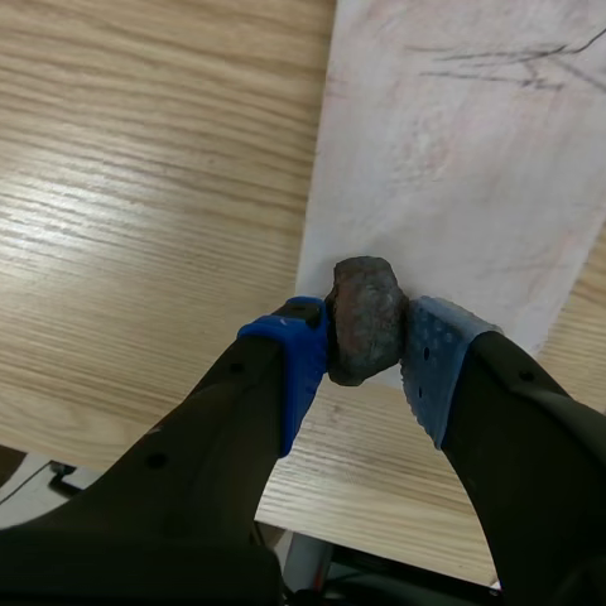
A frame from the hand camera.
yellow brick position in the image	no yellow brick in view
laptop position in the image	can't see any laptop
